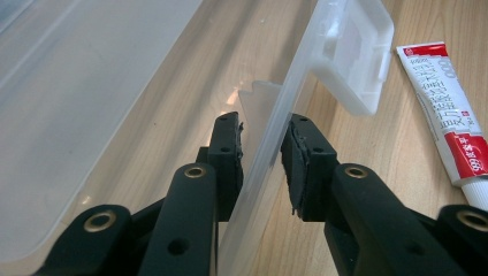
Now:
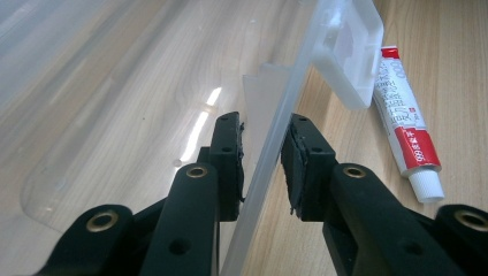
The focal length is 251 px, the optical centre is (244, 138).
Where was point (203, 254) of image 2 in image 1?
on the gripper
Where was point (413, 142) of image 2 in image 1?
[468, 149]
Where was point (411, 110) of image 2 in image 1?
[464, 114]
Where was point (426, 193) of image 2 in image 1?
[484, 205]
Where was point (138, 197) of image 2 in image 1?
hidden
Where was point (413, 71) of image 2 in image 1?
[463, 69]
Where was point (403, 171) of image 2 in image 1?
[455, 181]
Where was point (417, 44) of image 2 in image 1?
[467, 38]
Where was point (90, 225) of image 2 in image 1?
on the gripper
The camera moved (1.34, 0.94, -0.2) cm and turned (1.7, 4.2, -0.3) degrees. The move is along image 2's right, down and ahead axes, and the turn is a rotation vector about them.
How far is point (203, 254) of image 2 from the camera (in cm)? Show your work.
Match in image 1: it moves with the camera, so can't triangulate
Depth by eye ≈ 5.0 cm
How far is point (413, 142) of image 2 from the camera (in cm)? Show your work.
Match in image 1: (468, 149)
Lens distortion: small
Without the rotation = (468, 149) rotated by (-1.7, -4.2, 0.3) degrees = (437, 157)
Disparity in x = 437 − 413 = 24 px
Pixels from centre = 437 − 244 = 193 px
Depth = (focal length × move right − pixels from centre × move ahead) ÷ disparity = (251 × 1.34 − 193 × (-0.2)) ÷ 24 = (336.34 − (-38.6)) ÷ 24 = 374.94 ÷ 24 = 15.6 cm
